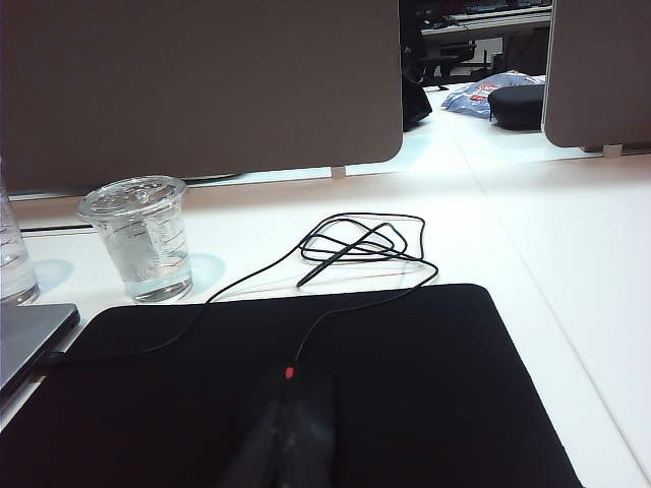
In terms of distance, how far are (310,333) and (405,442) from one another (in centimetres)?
12.8

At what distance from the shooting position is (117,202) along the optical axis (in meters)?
0.41

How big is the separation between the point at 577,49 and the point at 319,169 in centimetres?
41.0

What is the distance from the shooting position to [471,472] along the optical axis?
256 millimetres

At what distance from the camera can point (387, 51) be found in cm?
63.4

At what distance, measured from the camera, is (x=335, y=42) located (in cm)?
63.2

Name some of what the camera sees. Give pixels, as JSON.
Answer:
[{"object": "cable", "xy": [356, 245]}]

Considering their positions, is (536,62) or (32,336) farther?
(536,62)

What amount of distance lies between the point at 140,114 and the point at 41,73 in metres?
0.15

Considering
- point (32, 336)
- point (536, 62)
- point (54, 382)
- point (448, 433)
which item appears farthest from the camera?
point (536, 62)

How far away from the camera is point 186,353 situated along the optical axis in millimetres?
375

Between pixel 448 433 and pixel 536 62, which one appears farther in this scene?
pixel 536 62

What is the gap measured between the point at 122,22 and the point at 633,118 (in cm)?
73.3

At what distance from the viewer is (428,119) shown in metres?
1.04

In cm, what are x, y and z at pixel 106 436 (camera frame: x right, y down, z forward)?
(-14.7, 12.7, 30.4)

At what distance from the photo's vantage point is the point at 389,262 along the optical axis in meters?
0.48

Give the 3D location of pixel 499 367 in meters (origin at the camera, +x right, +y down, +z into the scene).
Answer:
(0.118, 0.088, 0.325)

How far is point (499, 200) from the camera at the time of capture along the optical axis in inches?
23.57
